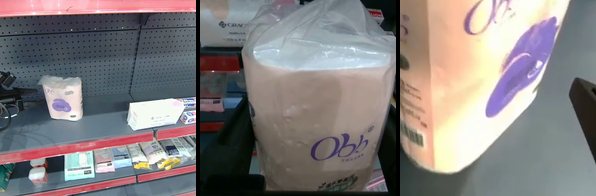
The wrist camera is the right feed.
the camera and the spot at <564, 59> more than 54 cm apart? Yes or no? No.
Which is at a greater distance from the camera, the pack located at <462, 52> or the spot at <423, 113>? Probably the spot at <423, 113>.
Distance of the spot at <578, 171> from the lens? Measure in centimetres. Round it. 26 cm, roughly.
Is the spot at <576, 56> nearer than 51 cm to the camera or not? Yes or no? Yes.
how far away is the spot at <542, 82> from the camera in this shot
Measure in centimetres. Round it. Approximately 32 cm.
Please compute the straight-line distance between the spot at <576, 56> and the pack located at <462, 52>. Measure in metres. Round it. Around 0.24 m, point to point.
